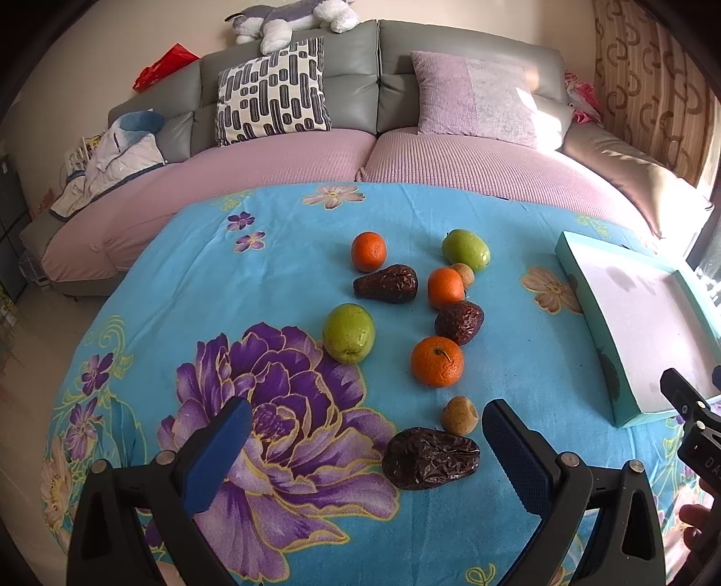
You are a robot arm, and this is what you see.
Judging by depth only, is pixel (403, 201) nearer to the viewer than pixel (551, 341)?
A. Yes
B. No
B
How do pixel (419, 187) and pixel (305, 93) compare, which is closer to the camera?
A. pixel (305, 93)
B. pixel (419, 187)
B
What's the length of the vector from pixel (489, 511) to pixel (305, 93)?
A. 0.552m
B. 1.781m
C. 0.307m
D. 0.991m
D
How far back from the lens is pixel (473, 529)?
A. 0.036m
B. 0.065m
C. 0.119m
D. 0.217m
C
In this image, is pixel (489, 511) over 0.2m away from the camera?
A. Yes
B. No
B
Pixel (465, 452) is how far from the camera?
A. 0.139m
B. 0.358m
C. 0.223m
A
